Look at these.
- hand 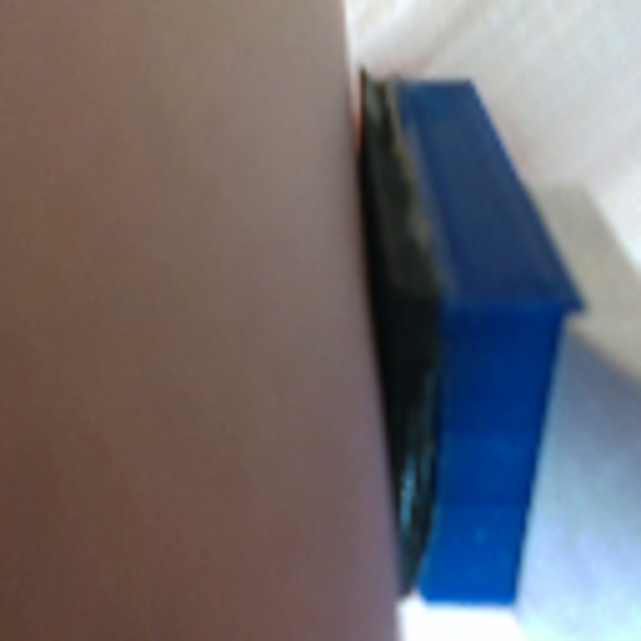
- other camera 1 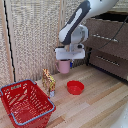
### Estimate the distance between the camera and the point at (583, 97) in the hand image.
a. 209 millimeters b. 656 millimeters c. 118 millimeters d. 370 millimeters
a.

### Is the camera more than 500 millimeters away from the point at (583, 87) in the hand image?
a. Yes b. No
b.

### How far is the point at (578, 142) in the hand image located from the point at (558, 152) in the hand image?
7 millimeters

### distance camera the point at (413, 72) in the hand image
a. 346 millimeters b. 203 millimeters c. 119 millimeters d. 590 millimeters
b.

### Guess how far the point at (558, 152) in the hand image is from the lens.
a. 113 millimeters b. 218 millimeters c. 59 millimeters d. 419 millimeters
b.

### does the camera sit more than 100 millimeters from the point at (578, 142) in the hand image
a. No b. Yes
b.

